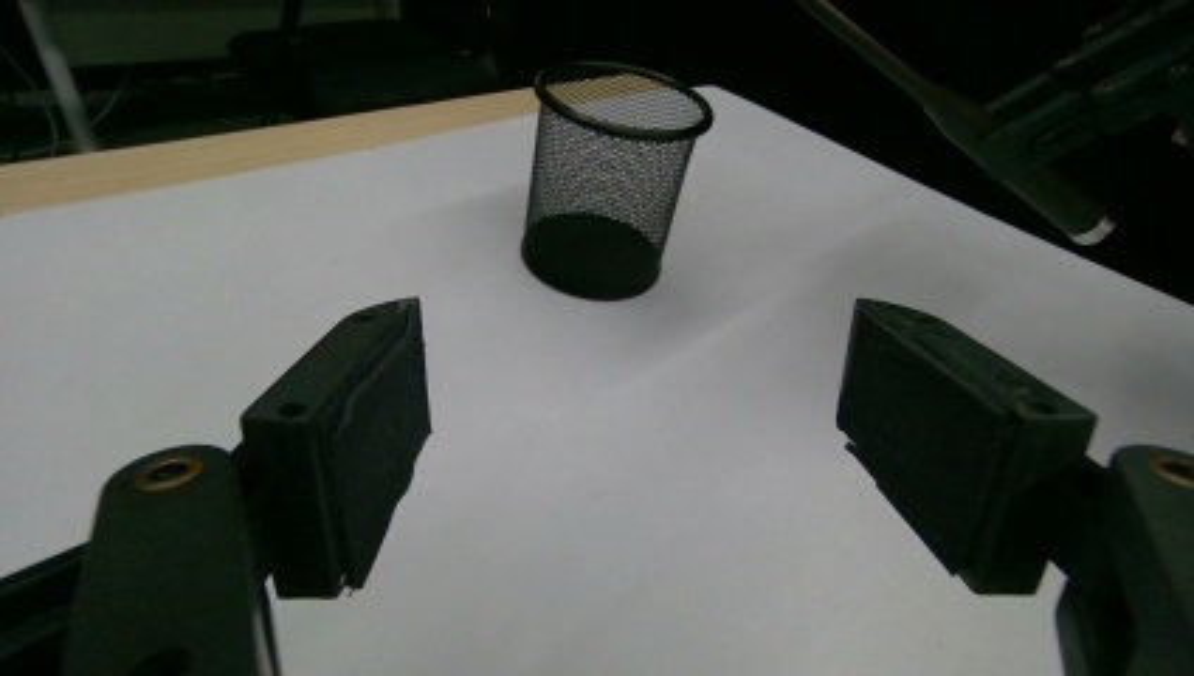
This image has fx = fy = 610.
For the cup, the width is 74 millimetres.
The cup has a depth from the camera of 289 millimetres.
The estimated length of the cup is 130 millimetres.
